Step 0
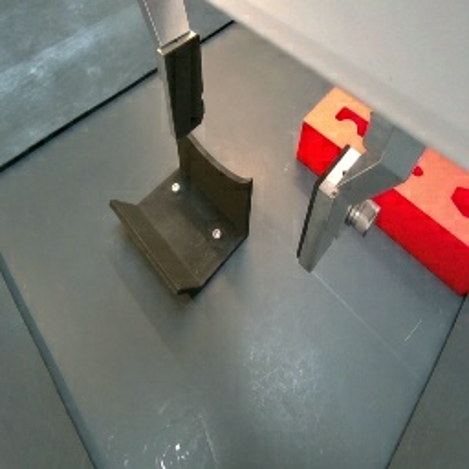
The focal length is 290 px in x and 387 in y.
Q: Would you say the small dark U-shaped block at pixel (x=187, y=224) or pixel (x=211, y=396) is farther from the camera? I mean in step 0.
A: the small dark U-shaped block at pixel (x=187, y=224)
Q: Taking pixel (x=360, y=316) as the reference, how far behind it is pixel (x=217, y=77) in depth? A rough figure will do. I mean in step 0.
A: approximately 179 millimetres
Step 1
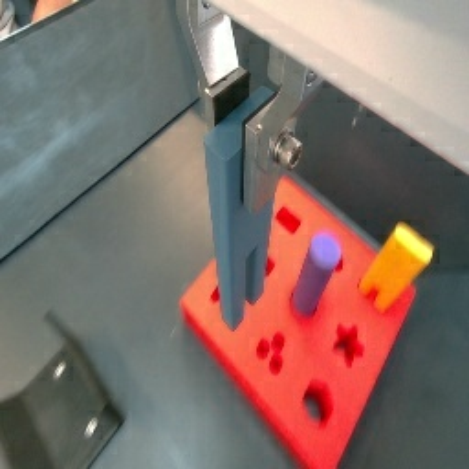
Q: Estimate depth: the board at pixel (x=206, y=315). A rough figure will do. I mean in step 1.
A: approximately 370 millimetres
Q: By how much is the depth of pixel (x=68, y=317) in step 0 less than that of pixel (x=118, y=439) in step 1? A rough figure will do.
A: 55 millimetres
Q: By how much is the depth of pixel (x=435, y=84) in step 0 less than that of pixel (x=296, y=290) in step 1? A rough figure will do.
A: 299 millimetres
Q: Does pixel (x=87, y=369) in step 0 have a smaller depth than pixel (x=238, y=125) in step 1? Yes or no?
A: no
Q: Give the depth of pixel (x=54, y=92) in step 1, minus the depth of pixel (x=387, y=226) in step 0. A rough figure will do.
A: 138 millimetres
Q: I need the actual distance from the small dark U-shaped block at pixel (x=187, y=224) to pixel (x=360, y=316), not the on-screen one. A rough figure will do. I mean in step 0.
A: approximately 207 millimetres
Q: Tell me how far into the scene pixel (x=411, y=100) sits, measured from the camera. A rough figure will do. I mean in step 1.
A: approximately 65 millimetres
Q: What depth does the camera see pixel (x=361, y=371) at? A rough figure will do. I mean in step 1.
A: approximately 344 millimetres
